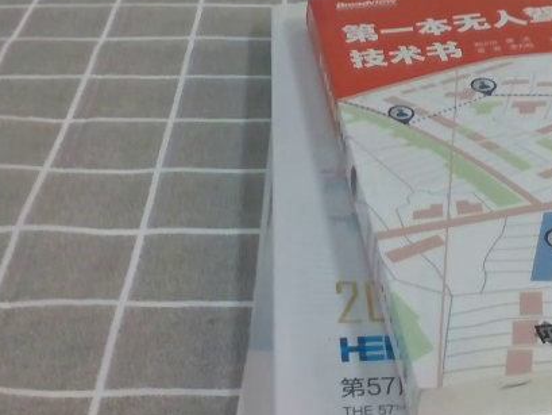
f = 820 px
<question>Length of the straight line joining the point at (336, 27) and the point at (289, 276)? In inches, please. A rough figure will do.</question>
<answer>Roughly 6 inches in a straight line.</answer>
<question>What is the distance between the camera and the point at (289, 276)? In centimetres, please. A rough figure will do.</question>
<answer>Depth: 29 centimetres.</answer>
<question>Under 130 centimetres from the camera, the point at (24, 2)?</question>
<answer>Yep.</answer>
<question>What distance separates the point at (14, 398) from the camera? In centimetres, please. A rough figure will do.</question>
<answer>The point at (14, 398) sits about 28 centimetres away.</answer>
